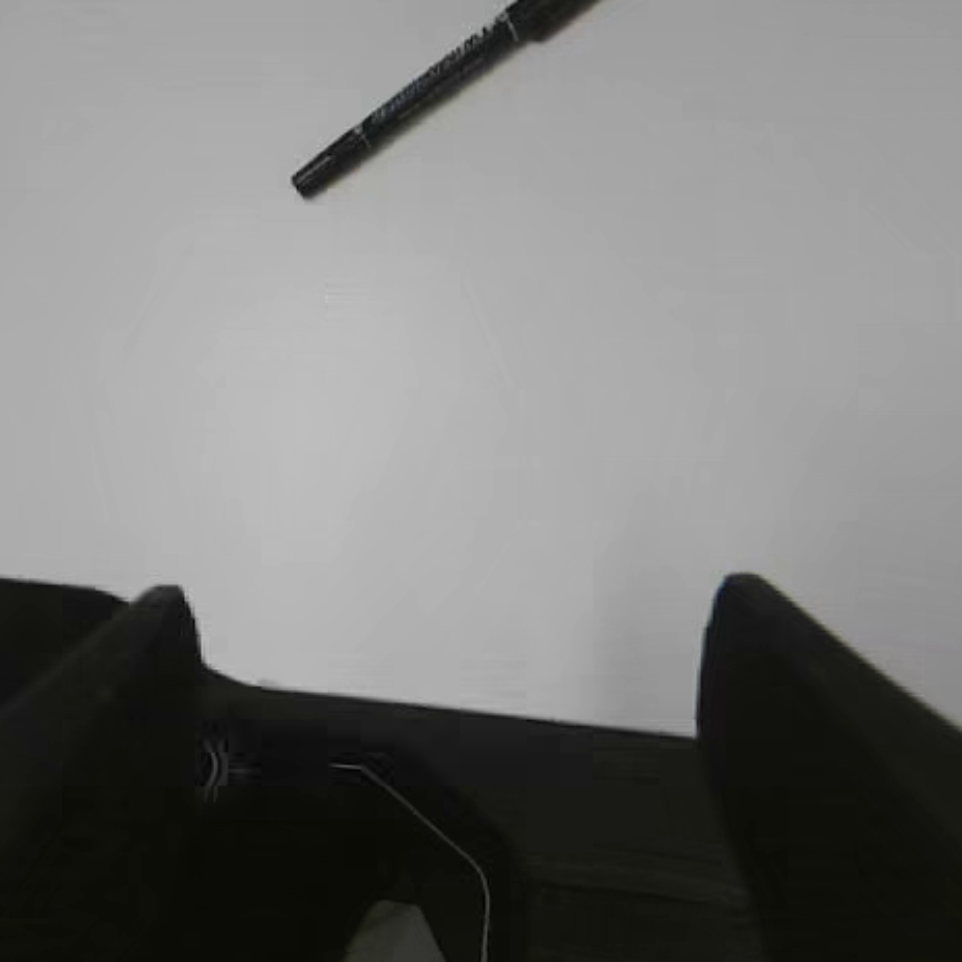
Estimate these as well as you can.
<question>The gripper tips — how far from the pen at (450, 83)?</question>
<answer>26.8 centimeters</answer>
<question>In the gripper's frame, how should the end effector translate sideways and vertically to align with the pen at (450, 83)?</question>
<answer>right: 0.4 centimeters, up: 4.3 centimeters</answer>
